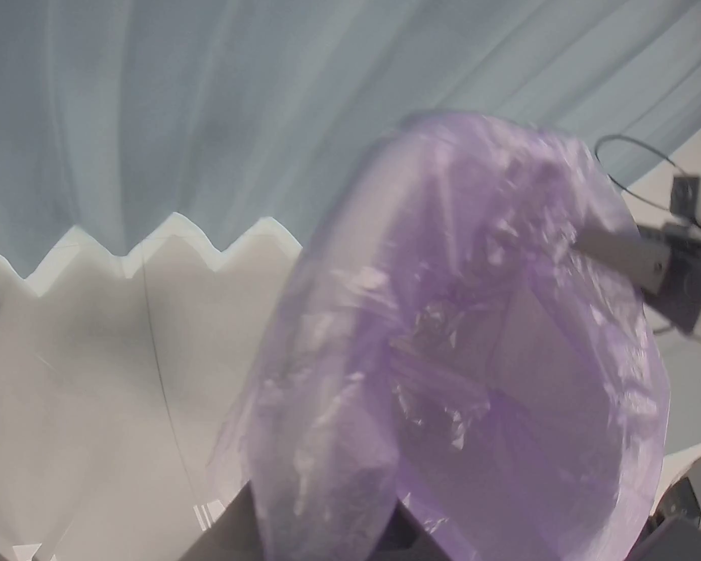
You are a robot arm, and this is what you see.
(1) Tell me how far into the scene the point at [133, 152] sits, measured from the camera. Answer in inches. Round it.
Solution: 10
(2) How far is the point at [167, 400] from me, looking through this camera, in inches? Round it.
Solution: 13
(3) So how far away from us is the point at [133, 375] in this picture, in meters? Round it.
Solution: 0.31
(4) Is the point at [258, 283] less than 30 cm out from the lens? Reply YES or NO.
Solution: NO
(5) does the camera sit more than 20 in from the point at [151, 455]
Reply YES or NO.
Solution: NO
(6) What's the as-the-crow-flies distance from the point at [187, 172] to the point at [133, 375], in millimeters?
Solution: 362
